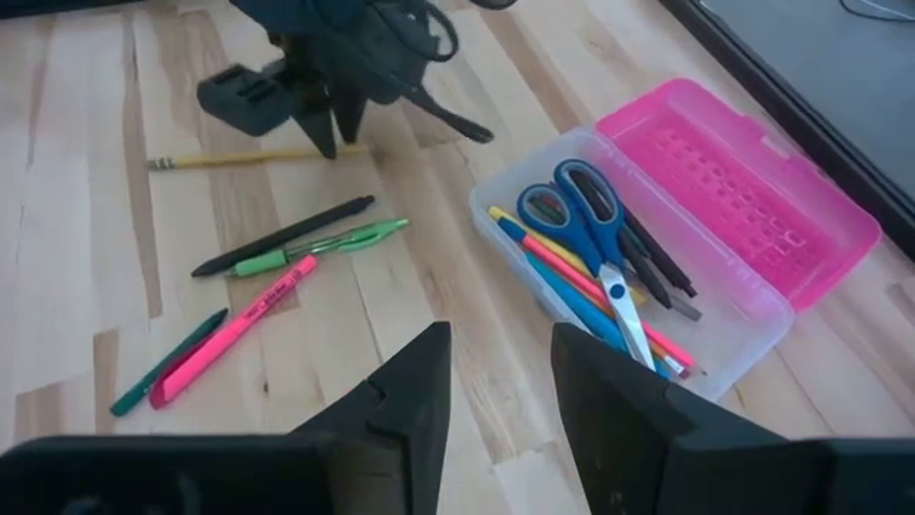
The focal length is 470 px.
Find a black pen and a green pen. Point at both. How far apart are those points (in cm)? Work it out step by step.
Black pen: pixel (286, 236), depth: about 35.5 cm
Green pen: pixel (322, 246), depth: about 35.4 cm
Gap across the image: about 2.9 cm
Depth gap = 35.5 - 35.4 = 0.1 cm
Distance = sqrt(gap across the image^2 + depth gap^2) = sqrt(2.9^2 + 0.1^2) = 2.9 cm
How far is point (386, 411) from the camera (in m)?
0.064
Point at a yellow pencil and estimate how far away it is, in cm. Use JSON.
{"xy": [236, 159], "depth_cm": 39.2}
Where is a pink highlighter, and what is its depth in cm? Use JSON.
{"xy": [236, 329], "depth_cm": 31.4}
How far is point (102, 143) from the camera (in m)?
0.392
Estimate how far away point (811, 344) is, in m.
0.349
